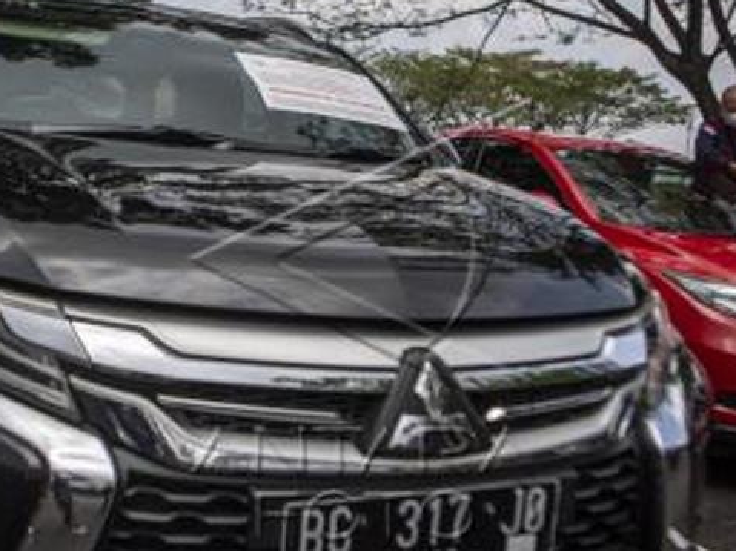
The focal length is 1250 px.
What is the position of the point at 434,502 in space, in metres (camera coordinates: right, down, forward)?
(0.11, 0.37, 2.00)

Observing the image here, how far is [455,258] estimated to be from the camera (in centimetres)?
232

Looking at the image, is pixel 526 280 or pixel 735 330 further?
pixel 735 330

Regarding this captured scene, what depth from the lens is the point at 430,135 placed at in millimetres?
3699

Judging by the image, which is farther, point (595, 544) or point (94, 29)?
point (94, 29)

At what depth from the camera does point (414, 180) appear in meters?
2.99

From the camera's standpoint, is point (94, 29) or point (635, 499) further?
point (94, 29)

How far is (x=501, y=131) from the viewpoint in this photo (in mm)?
6778

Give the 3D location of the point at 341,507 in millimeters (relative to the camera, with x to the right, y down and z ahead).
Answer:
(-41, 362, 1938)

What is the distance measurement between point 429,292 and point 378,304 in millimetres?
116

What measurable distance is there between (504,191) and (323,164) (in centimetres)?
46

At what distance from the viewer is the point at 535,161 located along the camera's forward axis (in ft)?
20.3

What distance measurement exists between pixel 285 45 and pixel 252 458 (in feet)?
7.54

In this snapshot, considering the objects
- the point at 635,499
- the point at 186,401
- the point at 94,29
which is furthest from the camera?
the point at 94,29

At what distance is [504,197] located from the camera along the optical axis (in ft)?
9.80

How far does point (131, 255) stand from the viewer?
2057 millimetres

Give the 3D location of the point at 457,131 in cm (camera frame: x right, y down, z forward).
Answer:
(53, -85, 743)

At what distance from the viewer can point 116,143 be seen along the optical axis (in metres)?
2.90

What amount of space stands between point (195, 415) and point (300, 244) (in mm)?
428

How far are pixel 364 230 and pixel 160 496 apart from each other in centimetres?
72

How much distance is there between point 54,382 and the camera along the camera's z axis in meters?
1.90

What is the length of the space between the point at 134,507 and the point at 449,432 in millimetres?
513

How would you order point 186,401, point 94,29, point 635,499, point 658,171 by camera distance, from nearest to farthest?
point 186,401
point 635,499
point 94,29
point 658,171
